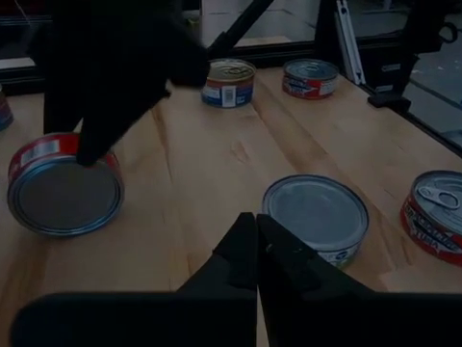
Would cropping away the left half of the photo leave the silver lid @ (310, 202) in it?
yes
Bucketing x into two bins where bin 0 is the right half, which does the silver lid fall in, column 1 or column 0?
column 0
